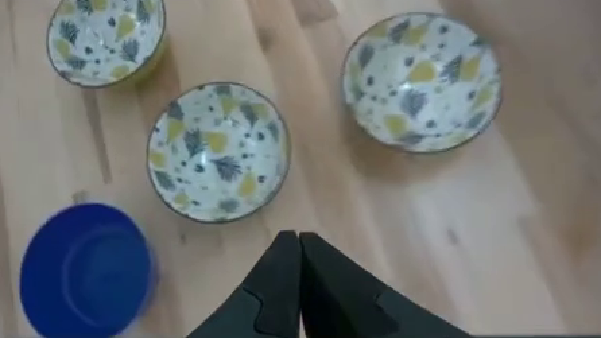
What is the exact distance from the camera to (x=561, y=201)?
1.231ft

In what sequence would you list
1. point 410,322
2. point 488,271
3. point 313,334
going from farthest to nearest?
1. point 488,271
2. point 313,334
3. point 410,322

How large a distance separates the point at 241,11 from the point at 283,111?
4.79 inches

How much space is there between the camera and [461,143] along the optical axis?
13.31 inches

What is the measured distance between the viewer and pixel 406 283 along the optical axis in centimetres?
36.7

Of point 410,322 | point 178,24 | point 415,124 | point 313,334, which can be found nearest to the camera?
point 410,322

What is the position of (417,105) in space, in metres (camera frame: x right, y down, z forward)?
(0.101, -0.056, 0.396)

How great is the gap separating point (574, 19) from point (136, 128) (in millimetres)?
418

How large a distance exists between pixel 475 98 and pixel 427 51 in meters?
0.058

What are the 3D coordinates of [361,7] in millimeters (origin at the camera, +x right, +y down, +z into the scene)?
(59, -159, 438)

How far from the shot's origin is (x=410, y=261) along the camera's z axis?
371mm

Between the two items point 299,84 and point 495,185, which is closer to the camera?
point 495,185

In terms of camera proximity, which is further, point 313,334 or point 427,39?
point 427,39

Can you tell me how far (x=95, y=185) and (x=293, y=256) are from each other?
0.379m

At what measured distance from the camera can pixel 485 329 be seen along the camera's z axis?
354 mm

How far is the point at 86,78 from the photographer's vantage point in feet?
1.346

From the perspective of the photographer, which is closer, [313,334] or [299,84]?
[313,334]

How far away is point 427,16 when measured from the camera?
36.7 cm

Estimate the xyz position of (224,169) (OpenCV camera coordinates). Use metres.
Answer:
(-0.070, 0.000, 0.396)

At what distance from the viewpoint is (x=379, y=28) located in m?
0.370

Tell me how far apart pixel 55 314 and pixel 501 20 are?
18.98 inches

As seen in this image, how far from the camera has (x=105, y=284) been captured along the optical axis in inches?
15.15

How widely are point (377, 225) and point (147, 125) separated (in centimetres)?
24.0
